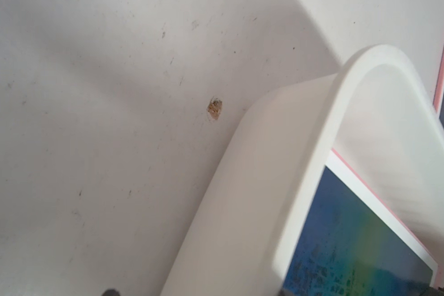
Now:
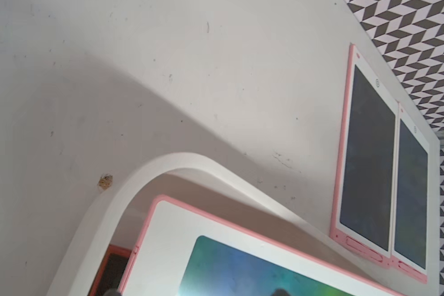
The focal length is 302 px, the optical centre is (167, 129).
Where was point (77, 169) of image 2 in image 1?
[191, 82]
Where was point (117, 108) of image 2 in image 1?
[233, 16]
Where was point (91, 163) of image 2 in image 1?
[205, 79]
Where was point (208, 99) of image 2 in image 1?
[320, 27]
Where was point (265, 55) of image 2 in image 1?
out of view
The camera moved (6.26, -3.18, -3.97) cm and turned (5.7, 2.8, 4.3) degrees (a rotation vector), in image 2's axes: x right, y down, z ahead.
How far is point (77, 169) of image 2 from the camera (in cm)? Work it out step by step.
In image 1: (191, 82)
Lens distortion: small
Corrected for the turn = (191, 82) rotated by (-5.7, -2.8, -4.3) degrees = (174, 111)
Disparity in x = 174 - 77 = 97 px
Pixels from centre = 174 - 167 = 7 px
Depth = (focal length · move right - pixels from centre · move ahead) / disparity = (302 · 6.26 - 7 · (-3.97)) / 97 = (1890.52 - (-27.79)) / 97 = 1918.31 / 97 = 19.8 cm
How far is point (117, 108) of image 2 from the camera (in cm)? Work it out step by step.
In image 1: (233, 16)
Lens distortion: small, but non-square pixels can throw off triangulation
Depth by eye ≈ 22.3 cm
